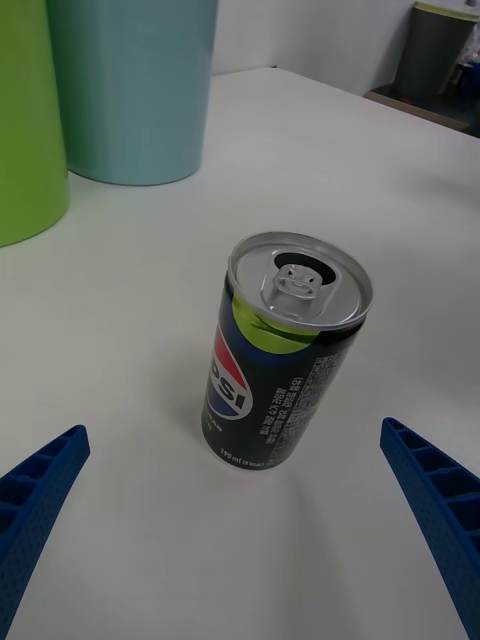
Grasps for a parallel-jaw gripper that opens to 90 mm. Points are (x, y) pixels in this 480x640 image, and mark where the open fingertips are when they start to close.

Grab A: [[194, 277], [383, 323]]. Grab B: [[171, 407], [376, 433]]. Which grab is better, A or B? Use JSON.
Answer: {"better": "A", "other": "slips"}

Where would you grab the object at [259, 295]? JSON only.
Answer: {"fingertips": [[195, 305], [375, 361]]}

